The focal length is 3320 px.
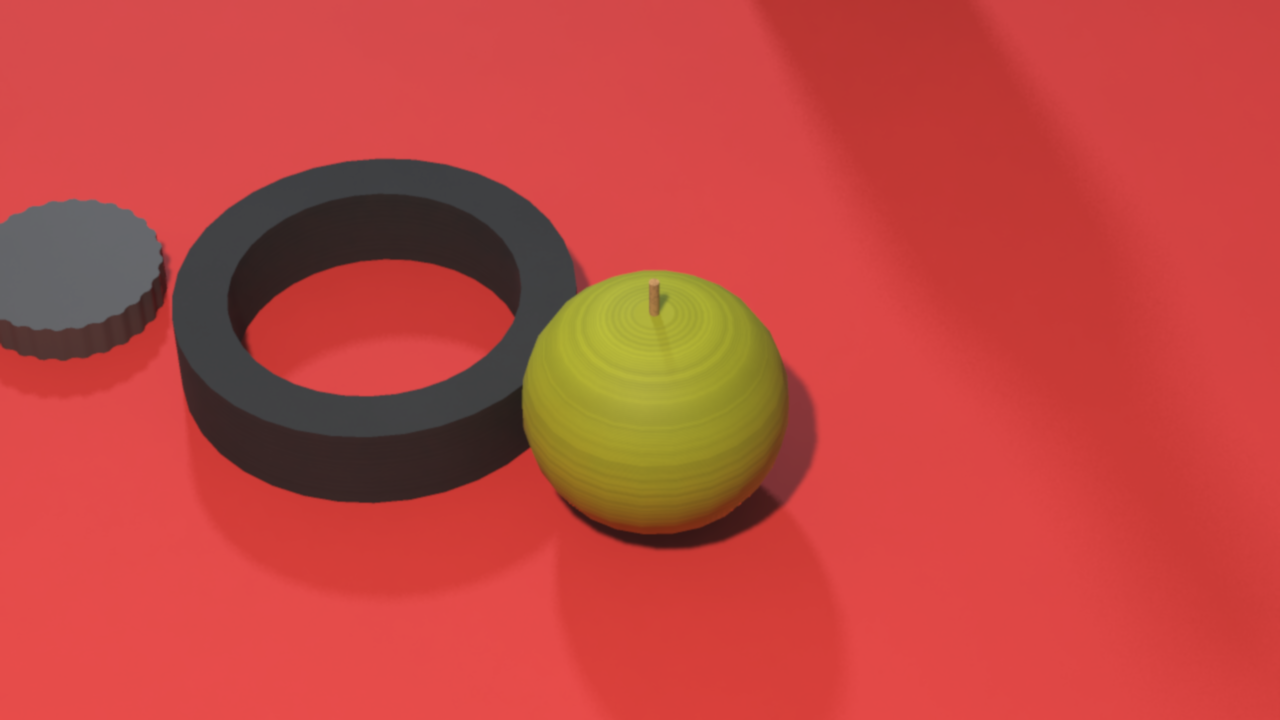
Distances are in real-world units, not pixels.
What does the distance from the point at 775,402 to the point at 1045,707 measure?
0.097 meters

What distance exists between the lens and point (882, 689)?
0.791m

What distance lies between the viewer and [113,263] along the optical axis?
885mm

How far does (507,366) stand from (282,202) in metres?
0.088

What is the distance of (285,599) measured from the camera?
2.670ft

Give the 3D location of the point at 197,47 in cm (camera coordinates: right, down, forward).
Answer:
(-12.9, -9.1, 96.6)

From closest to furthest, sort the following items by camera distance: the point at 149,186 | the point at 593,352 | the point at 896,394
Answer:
the point at 593,352
the point at 896,394
the point at 149,186

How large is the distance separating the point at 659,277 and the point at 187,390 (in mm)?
132

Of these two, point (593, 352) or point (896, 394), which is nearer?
point (593, 352)

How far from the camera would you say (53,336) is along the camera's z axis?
2.849 feet

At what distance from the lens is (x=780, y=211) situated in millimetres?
913

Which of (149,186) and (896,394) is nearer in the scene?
(896,394)

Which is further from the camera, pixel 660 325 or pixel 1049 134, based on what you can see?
pixel 1049 134

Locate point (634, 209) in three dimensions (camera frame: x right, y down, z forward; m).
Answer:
(-0.002, -0.041, 0.914)

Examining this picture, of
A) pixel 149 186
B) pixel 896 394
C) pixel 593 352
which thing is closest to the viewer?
pixel 593 352

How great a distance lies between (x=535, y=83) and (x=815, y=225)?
0.099 meters

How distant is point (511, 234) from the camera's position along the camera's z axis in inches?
34.31

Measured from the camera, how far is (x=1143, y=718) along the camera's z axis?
78.4 centimetres

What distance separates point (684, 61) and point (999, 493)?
0.188 meters

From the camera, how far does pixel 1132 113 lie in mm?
940

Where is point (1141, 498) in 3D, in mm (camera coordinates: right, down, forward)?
(126, 35, 834)

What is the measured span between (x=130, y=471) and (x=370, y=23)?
0.187 meters

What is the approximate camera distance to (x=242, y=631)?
2.647 feet
